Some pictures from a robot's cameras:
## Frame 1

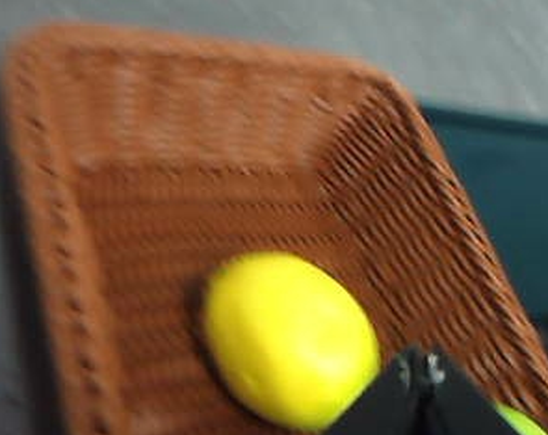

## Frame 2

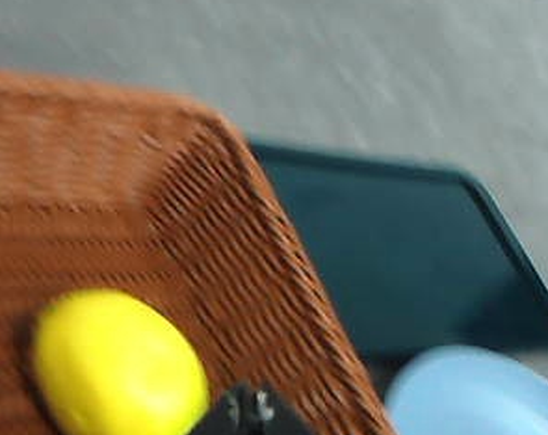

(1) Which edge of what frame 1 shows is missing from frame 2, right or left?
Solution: Left.
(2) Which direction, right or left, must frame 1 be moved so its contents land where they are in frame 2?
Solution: Left.
